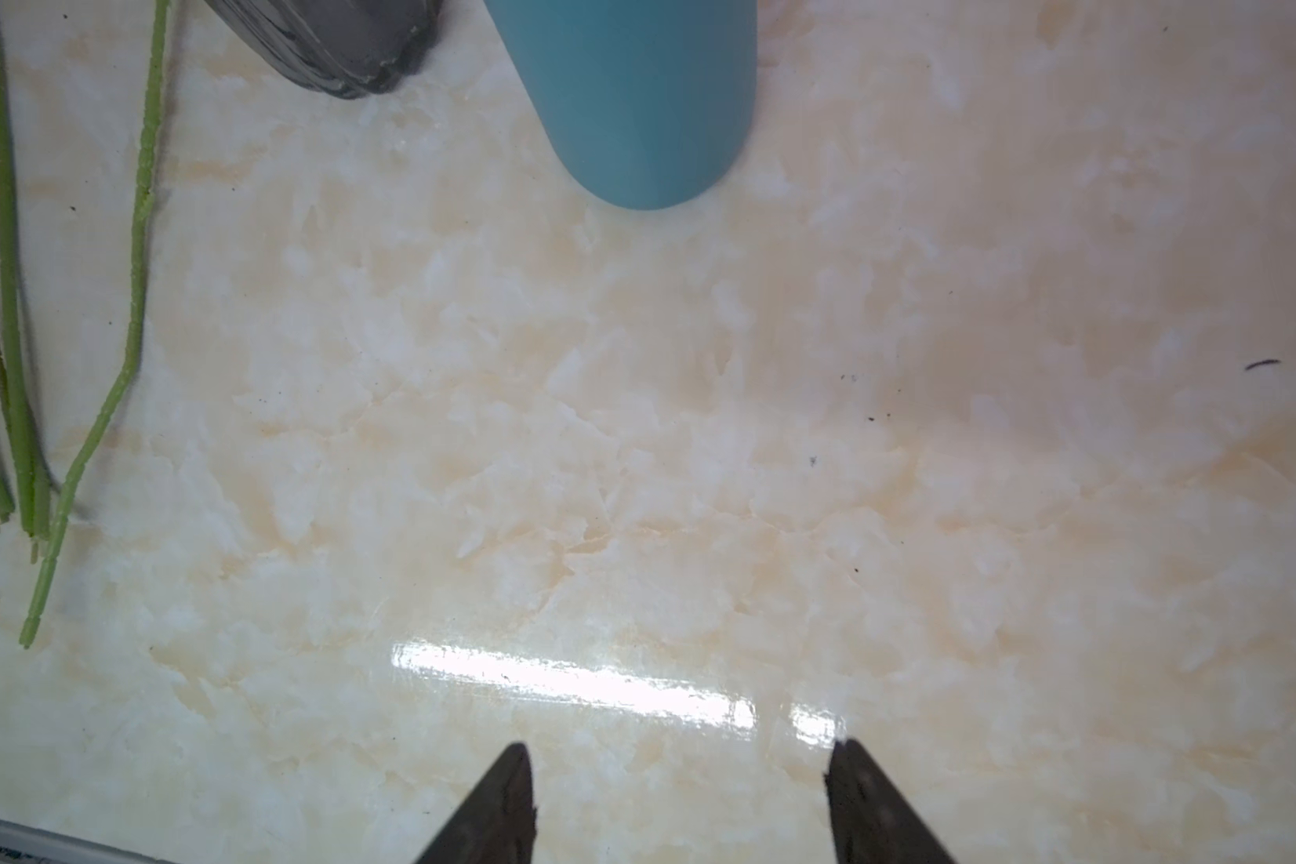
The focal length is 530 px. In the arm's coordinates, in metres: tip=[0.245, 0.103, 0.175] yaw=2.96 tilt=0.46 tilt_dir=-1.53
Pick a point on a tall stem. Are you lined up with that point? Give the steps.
Tall stem: at (126, 380)
Where the gripper would land: (709, 575)
Error right in the picture ≈ -0.311 m
Error up in the picture ≈ 0.095 m
Picture right, in the arm's axes = (cos(yaw), sin(yaw)) = (cos(2.96), sin(2.96)) = (-0.984, 0.181)
Picture up, in the arm's axes = (-sin(yaw), cos(yaw)) = (-0.181, -0.984)
Move = error right · picture right + error up · picture up = -0.311 · (-0.984, 0.181) + 0.095 · (-0.181, -0.984) = (0.289, -0.150) m
Goal = tip + move = (0.245, 0.103) + (0.289, -0.150) = (0.534, -0.047) m
Distance to move = √(0.289² + (-0.150)²) = 0.326 m
Lined up (within 0.02 m)? 0.326 ≥ 0.02, so no
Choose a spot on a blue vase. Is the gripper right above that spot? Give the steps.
Blue vase: at (638, 73)
Where the gripper would land: (709, 575)
Error right in the picture ≈ -0.018 m
Error up in the picture ≈ 0.169 m
Picture right, in the arm's axes = (cos(yaw), sin(yaw)) = (cos(2.96), sin(2.96)) = (-0.984, 0.181)
Picture up, in the arm's axes = (-sin(yaw), cos(yaw)) = (-0.181, -0.984)
Move = error right · picture right + error up · picture up = -0.018 · (-0.984, 0.181) + 0.169 · (-0.181, -0.984) = (-0.013, -0.170) m
Goal = tip + move = (0.245, 0.103) + (-0.013, -0.170) = (0.232, -0.067) m
Distance to move = √((-0.013)² + (-0.170)²) = 0.170 m
Lined up (within 0.02 m)? 0.170 ≥ 0.02, so no
